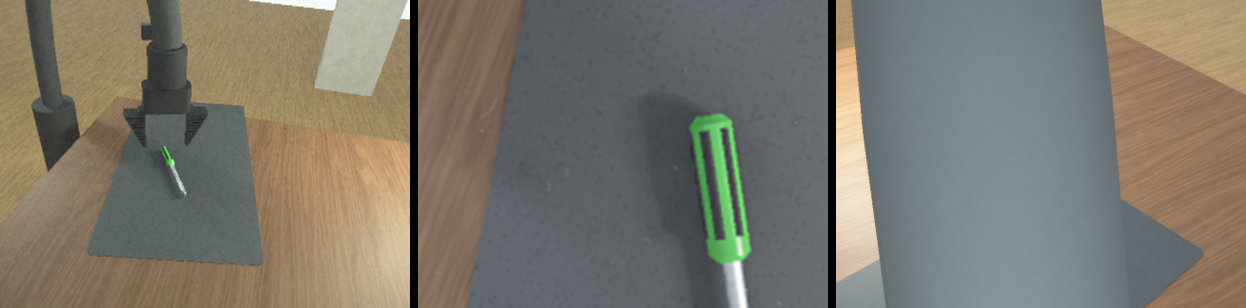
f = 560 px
How much distance lies between the screwdriver at (726,231) and pixel (556,80), point to point, in cm?
~8.8 cm
Give me the range from the camera to the screwdriver at (726,231). Use cm.
~20.5 cm
What's the length of the vector from pixel (726,49) to pixel (819,159), in cm?
~5.6 cm
Along the viewing direction, how far away is pixel (726,49), in cm?
~21.7 cm
